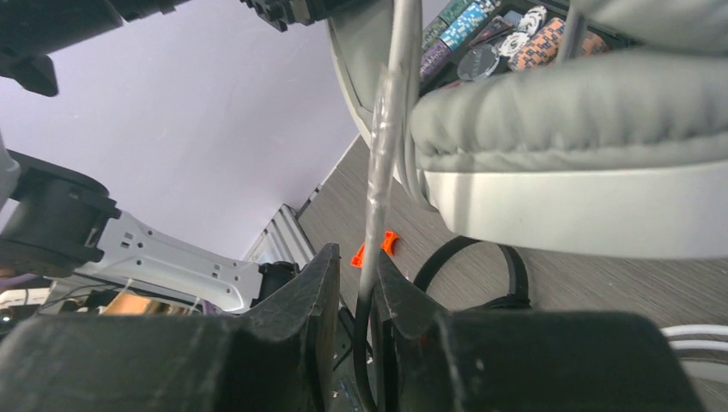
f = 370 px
Find the difference in distance from the camera, the spot at [224, 62] versus the spot at [347, 326]. Give it in millimetres.
about 100 millimeters
Does the spot at [160, 301] sit beyond the 2000 millimeters mark from the camera? Answer yes or no.
no
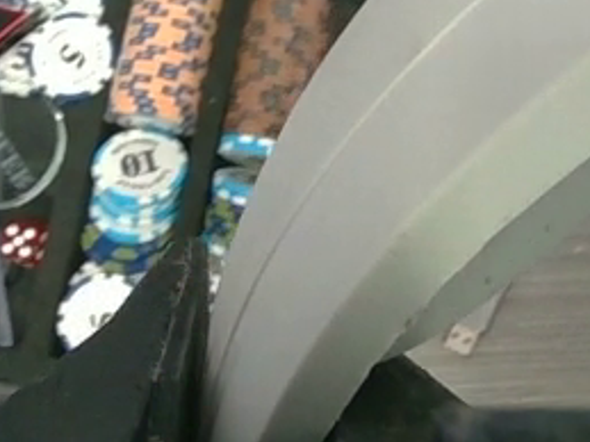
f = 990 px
Find the difference in distance from the camera, the spot at [74, 99] versus the spot at [465, 215]. Give it in millimetres.
about 350 millimeters
Does the spot at [48, 149] sit beyond the 180 millimeters mark from the camera? Answer yes or no.
yes
